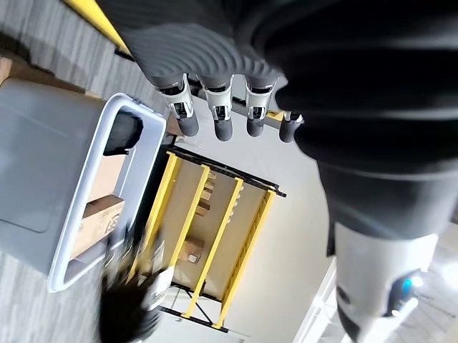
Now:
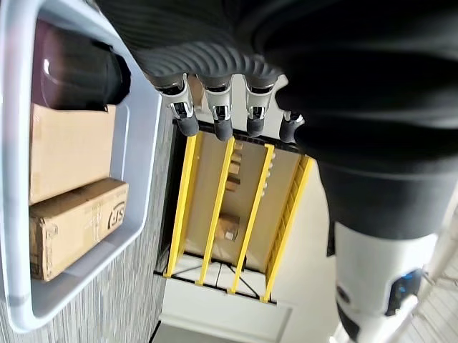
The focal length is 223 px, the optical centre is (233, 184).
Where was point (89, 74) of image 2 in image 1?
[122, 130]
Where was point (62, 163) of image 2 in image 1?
[93, 183]
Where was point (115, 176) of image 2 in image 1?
[116, 194]
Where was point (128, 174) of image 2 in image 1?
[125, 194]
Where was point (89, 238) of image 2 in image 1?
[94, 237]
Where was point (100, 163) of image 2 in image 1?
[111, 185]
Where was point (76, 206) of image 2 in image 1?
[94, 213]
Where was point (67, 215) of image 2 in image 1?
[89, 218]
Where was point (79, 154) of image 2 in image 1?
[102, 178]
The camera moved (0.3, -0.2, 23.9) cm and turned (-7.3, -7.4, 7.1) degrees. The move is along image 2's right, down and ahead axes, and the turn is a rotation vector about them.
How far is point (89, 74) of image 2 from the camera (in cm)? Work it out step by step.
In image 1: (122, 130)
Lens distortion: small
Without the rotation = (122, 130) rotated by (7.3, 7.4, -7.1) degrees = (145, 115)
Parallax in x = 145 - 89 = 56 px
Pixels from centre = 145 - 233 = -88 px
Depth = (focal length * move right - pixels from centre * move ahead) / parallax = (223 * 0.3 - (-88) * 23.9) / 56 = (66.9 - (-2103.2)) / 56 = 2170.1 / 56 = 38.8 cm
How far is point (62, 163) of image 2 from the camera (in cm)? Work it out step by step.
In image 1: (93, 183)
Lens distortion: small
Without the rotation = (93, 183) rotated by (7.3, 7.4, -7.1) degrees = (129, 170)
Parallax in x = 129 - 62 = 67 px
Pixels from centre = 129 - 233 = -104 px
Depth = (focal length * move right - pixels from centre * move ahead) / parallax = (223 * 0.3 - (-104) * 23.9) / 67 = (66.9 - (-2485.6)) / 67 = 2552.5 / 67 = 38.1 cm
